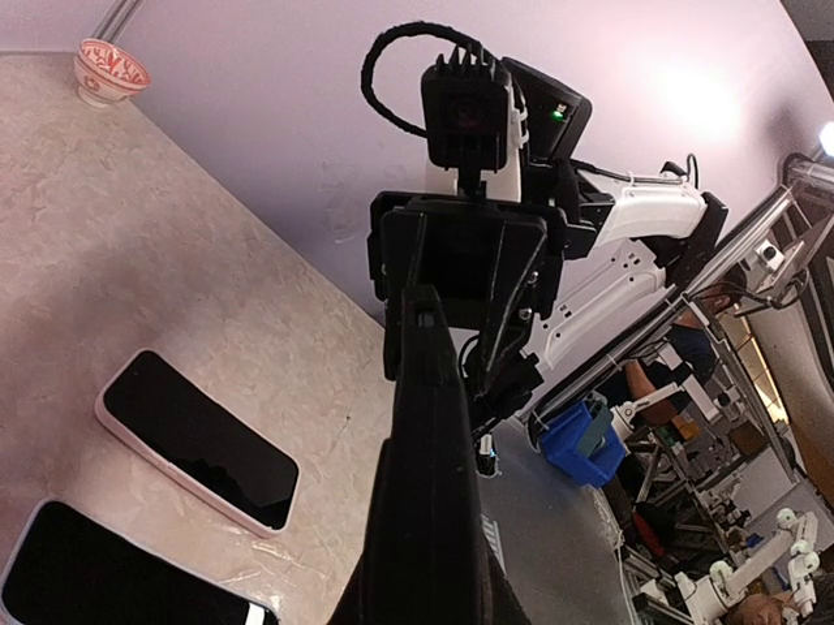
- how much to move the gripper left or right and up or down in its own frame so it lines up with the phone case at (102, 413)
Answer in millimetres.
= left by 191, then down by 67
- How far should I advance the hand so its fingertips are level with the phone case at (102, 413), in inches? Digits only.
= 4.6
